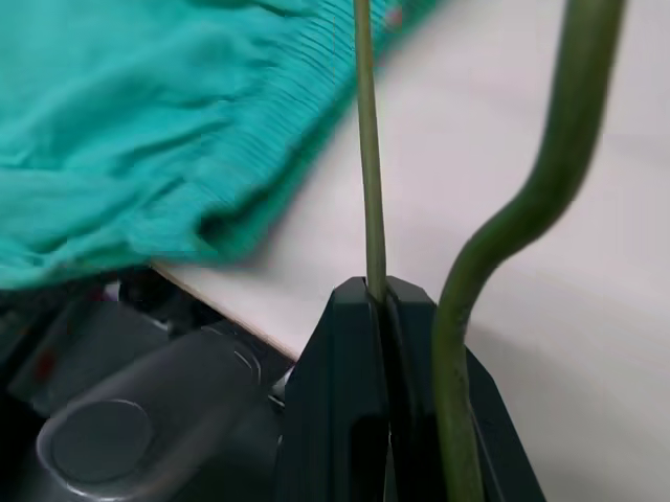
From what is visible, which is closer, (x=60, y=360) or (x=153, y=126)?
(x=153, y=126)

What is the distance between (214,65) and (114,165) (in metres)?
0.053

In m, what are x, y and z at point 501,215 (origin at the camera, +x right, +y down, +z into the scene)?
(0.021, -0.004, 0.050)

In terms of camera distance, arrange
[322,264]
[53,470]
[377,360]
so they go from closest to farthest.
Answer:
[377,360] < [322,264] < [53,470]

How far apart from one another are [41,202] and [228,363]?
0.231 metres

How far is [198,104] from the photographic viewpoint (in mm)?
154

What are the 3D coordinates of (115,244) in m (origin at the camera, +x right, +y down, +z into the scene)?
(-0.075, -0.002, 0.141)

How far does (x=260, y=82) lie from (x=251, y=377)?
28.2 centimetres

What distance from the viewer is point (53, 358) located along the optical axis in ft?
2.679

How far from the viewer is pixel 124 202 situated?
0.148m

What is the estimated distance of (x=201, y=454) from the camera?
29.8cm

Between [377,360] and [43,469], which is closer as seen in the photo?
[377,360]

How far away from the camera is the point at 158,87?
157 millimetres

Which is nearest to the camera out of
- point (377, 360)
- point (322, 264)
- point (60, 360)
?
point (377, 360)

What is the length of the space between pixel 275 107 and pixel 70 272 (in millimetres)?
94

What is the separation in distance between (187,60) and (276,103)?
0.139ft

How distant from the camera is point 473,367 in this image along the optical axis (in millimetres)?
66

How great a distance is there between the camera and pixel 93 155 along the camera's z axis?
0.517 feet

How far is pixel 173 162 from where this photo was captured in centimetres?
14.9

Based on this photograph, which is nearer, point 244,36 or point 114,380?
point 244,36

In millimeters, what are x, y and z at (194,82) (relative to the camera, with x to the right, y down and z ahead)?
(-52, -64, 155)

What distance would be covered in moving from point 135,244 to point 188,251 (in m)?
0.021

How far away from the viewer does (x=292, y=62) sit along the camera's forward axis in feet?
0.478
